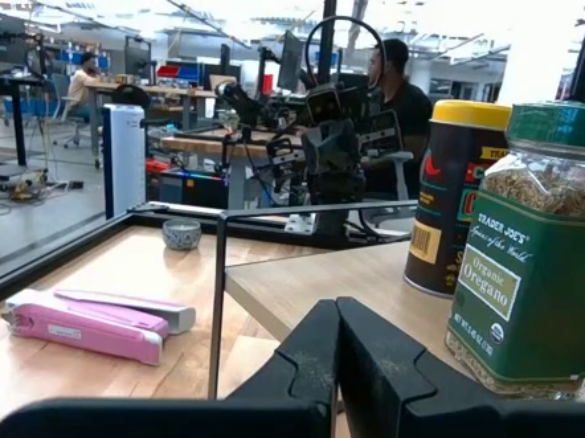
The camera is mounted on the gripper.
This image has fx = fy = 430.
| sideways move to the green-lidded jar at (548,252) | 7.8 cm to the right |
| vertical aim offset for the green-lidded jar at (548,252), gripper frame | 0.1 cm up |
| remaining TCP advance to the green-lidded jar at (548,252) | 4.3 cm |
